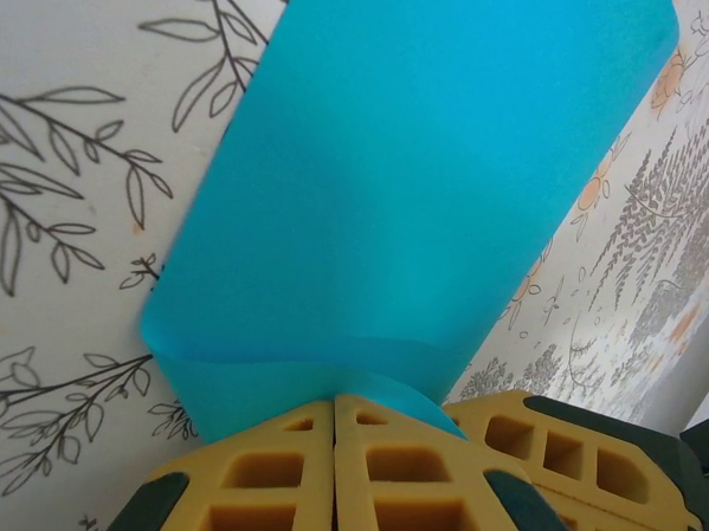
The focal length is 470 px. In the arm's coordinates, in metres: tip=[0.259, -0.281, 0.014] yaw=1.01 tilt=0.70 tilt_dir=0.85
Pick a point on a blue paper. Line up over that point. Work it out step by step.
Blue paper: at (431, 110)
Spot straight below the gripper: (318, 404)
Error right in the image ≈ 0.026 m
Error up in the image ≈ 0.056 m
Image right, in the arm's axes = (cos(yaw), sin(yaw)) = (cos(1.01), sin(1.01)) = (0.532, 0.847)
Image up, in the arm's axes = (-sin(yaw), cos(yaw)) = (-0.847, 0.532)
Move = error right × image right + error up × image up = 0.026 × (0.532, 0.847) + 0.056 × (-0.847, 0.532) = (-0.034, 0.052) m
Target = tip + move = (0.259, -0.281) + (-0.034, 0.052) = (0.225, -0.229) m
Length of the move = √((-0.034)² + 0.052²) = 0.062 m
Lined up before moving (within 0.02 m)? 0.062 ≥ 0.02, so no
